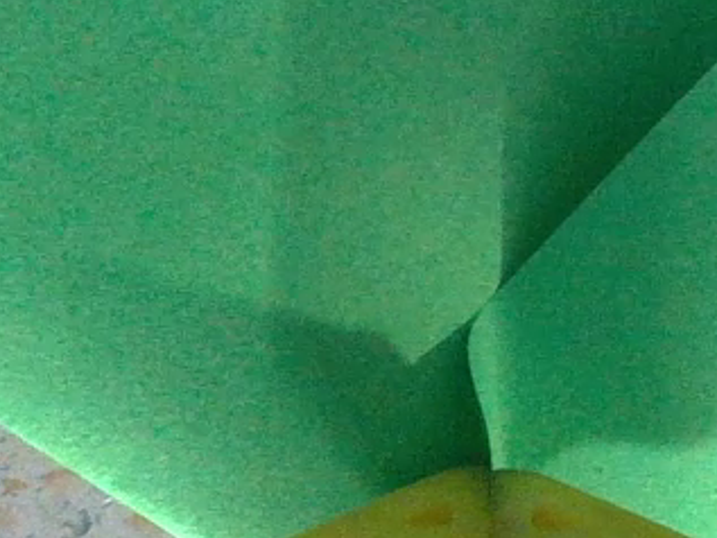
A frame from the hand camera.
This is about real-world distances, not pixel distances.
how far apart point x=462, y=233 and point x=213, y=285 -> around 1.0 in
Please report the distance between the lens and point x=213, y=285. -> around 3.5 in
Give an estimate of the distance between point x=279, y=179 and point x=252, y=71. -> around 0.4 in
Point x=252, y=71 — depth? -> around 3.4 in
Depth to point x=46, y=333, please. -> around 3.5 in
So how far away from us is point x=462, y=233 in this picture? -> around 3.7 in
In three-dimensional space, how far apart are point x=387, y=304 and point x=46, y=333? -> around 1.3 in
what depth is point x=582, y=288 at -> around 3.8 in
